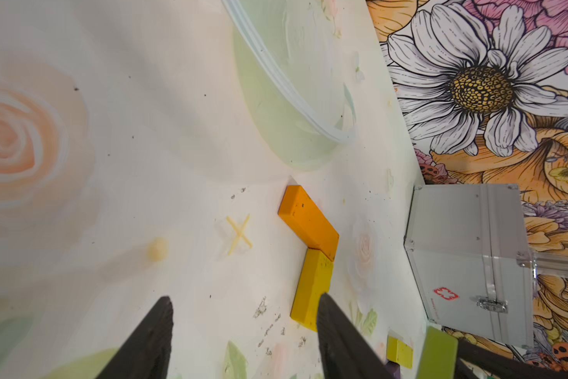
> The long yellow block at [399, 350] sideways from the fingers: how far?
22.4 centimeters to the right.
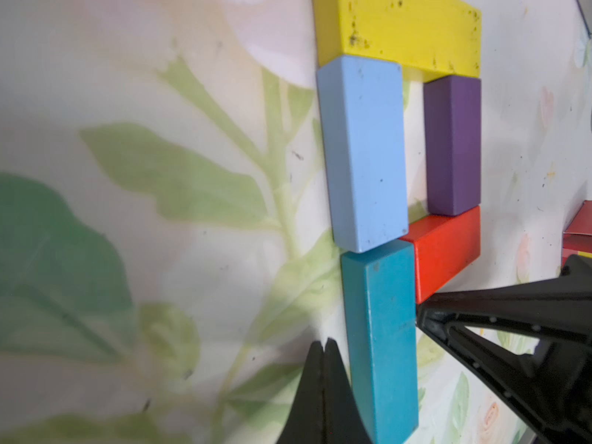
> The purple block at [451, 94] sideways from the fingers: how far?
5.7 centimeters to the right.
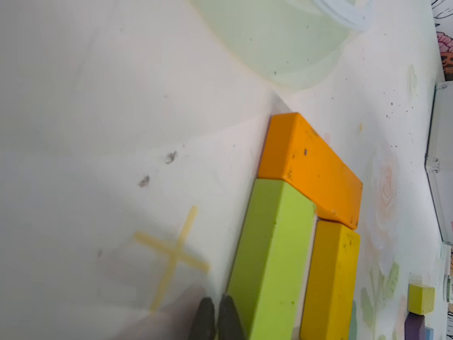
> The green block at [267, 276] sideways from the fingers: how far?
1.7 centimeters to the right.
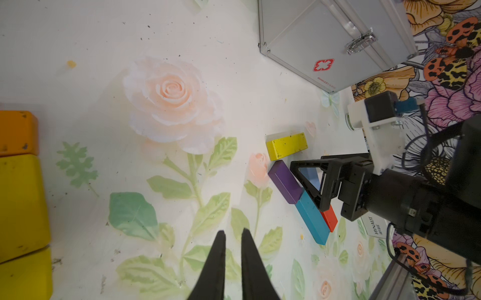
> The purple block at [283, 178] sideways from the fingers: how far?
7.2 centimeters to the right.
